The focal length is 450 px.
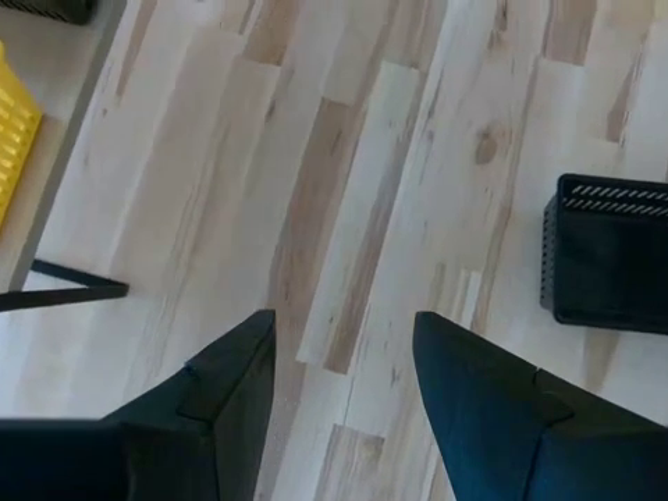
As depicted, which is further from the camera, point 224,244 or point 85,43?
point 224,244

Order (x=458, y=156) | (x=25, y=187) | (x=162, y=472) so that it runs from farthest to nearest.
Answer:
(x=458, y=156) → (x=25, y=187) → (x=162, y=472)

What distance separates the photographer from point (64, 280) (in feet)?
1.248

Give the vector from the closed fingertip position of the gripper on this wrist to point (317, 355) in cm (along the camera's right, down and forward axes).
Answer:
(-1.9, 6.8, 26.9)

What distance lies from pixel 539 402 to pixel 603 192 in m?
0.356

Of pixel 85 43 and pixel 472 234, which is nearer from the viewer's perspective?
pixel 85 43

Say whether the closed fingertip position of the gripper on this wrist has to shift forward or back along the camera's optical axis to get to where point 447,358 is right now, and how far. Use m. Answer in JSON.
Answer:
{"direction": "back", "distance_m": 0.023}

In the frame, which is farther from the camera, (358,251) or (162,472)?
(358,251)

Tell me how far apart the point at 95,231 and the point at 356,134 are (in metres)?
0.249

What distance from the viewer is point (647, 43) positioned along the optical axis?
42.8 cm

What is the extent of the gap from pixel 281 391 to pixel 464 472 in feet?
1.018

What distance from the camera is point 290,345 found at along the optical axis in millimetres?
380

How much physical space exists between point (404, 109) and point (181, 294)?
258 millimetres

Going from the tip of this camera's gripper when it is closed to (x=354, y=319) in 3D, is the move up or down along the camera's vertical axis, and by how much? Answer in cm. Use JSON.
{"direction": "down", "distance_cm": 3.8}

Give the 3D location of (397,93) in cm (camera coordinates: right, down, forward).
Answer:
(5.7, -14.3, 41.5)

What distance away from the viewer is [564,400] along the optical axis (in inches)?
2.59

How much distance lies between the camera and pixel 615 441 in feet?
0.159

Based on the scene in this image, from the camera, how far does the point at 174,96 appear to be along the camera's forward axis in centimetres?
41.0

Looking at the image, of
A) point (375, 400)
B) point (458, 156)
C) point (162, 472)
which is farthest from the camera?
point (458, 156)

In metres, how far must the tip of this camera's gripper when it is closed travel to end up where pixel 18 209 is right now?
0.227

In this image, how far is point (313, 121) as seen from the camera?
40.9 centimetres

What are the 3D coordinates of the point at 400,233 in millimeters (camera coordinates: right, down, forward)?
(57, -15, 396)

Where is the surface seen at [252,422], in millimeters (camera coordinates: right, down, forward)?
(-14, 30, 78)

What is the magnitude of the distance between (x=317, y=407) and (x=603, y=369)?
9.44 inches

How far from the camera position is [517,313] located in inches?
15.28

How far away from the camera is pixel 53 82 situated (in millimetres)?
253

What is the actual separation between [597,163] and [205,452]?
1.464ft
